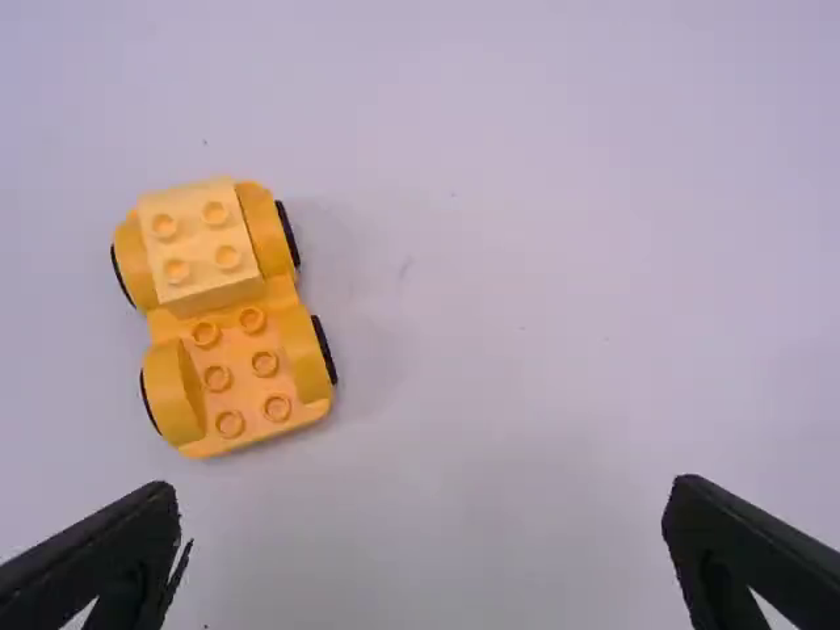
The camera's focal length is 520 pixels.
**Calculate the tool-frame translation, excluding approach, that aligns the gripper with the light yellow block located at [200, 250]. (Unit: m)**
0.073m to the left, 0.021m up

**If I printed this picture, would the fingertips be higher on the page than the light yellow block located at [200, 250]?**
no

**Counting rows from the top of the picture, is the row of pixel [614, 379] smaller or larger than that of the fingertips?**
smaller

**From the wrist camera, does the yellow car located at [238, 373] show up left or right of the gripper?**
left

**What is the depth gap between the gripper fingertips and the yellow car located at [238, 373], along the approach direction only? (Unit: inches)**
3.1in

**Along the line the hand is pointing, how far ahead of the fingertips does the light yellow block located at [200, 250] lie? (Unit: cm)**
8.9cm

